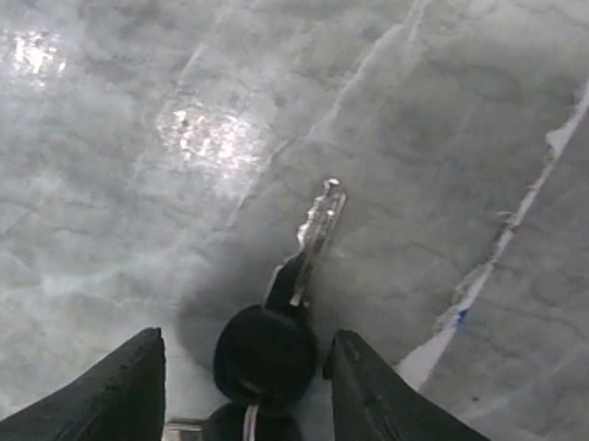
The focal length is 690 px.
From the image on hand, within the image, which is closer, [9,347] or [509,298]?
[509,298]

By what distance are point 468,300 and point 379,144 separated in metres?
0.04

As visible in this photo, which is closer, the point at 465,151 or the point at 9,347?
the point at 465,151

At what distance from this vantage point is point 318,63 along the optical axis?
135 mm

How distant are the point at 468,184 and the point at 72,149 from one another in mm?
84

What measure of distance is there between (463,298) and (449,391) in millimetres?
22

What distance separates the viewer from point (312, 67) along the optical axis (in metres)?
0.14

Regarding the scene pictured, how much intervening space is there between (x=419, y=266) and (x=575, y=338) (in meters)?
0.03

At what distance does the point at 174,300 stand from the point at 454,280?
0.203 ft

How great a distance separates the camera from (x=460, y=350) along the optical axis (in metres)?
0.14

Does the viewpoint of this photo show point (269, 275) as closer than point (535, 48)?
No

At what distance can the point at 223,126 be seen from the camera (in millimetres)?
142

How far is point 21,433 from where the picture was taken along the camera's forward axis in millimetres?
86

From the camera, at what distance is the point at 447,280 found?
0.464 feet

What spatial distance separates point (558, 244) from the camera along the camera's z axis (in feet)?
0.44

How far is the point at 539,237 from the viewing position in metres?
0.14

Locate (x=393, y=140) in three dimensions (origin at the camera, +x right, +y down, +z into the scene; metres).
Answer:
(0.019, -0.015, 0.136)

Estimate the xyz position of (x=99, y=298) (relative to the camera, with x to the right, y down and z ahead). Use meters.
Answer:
(-0.046, 0.018, 0.159)

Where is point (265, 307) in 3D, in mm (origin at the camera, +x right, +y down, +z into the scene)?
(-6, 19, 148)

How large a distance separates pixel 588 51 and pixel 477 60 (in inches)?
0.74

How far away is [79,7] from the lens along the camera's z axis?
0.14 meters
